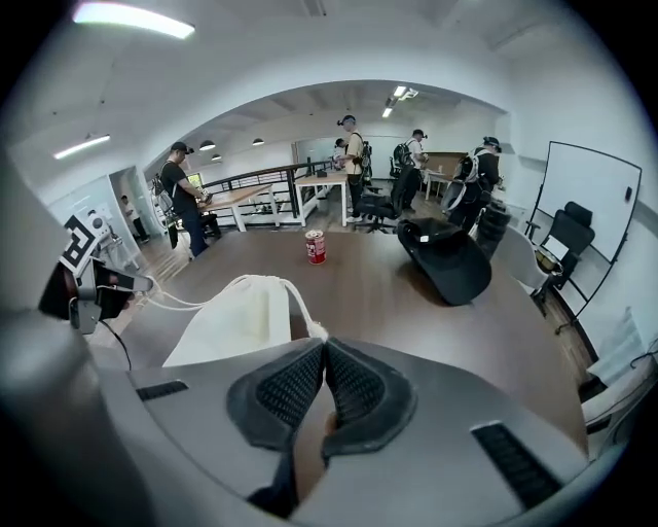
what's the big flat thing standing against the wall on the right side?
it's a whiteboard on a dark-framed stand.
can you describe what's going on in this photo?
a gripper is hovering over a brown table, seen through a wide fisheye lens, and it's holding the cord of a pale bag. farther back in the white-walled room, several people wearing caps and backpacks are standing around, some of them at desks.
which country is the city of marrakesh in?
morocco
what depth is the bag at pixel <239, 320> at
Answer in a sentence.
The bag at pixel <239, 320> sits about 25 cm away.
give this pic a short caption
gripper holding a bag's cord in a busy workspace
